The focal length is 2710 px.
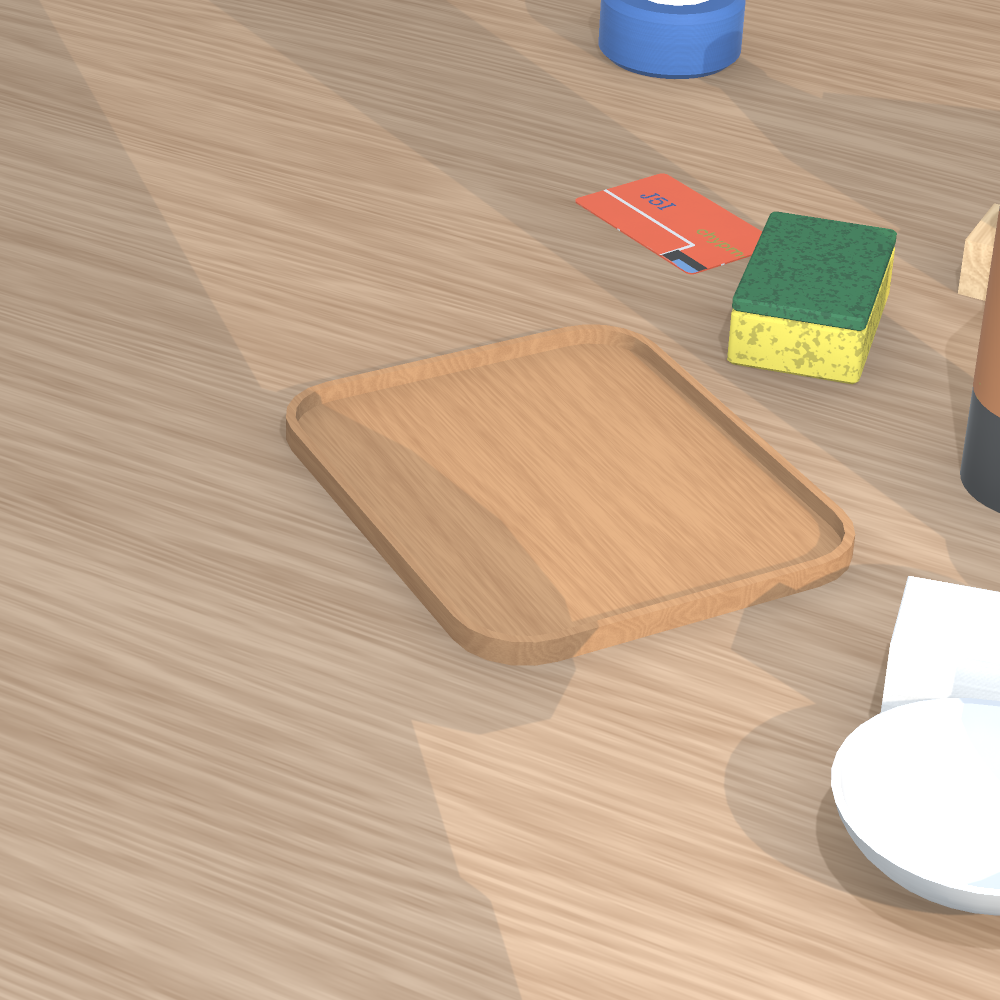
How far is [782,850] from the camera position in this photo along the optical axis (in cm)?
86.7

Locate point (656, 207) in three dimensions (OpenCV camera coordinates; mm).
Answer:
(72, -134, 1247)

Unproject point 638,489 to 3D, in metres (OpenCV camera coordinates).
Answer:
(0.053, -0.004, 1.039)

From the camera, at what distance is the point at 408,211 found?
123.7 cm

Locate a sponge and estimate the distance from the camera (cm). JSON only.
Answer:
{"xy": [812, 297], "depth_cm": 111.4}

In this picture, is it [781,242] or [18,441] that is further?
[781,242]

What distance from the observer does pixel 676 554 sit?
1.002 metres

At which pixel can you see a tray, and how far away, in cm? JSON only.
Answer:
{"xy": [565, 492], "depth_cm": 103.6}

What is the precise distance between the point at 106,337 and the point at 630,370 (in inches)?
8.60

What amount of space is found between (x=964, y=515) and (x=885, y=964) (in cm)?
26.0

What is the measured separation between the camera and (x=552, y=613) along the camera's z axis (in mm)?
968

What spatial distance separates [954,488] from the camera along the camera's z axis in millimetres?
1053

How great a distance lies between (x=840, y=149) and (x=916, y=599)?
0.443 metres

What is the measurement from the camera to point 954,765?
892 millimetres

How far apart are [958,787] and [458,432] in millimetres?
274

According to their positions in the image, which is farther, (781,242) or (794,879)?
(781,242)

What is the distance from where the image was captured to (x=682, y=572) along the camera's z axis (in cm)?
99.3

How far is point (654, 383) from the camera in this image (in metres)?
1.107

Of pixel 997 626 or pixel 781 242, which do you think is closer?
pixel 997 626
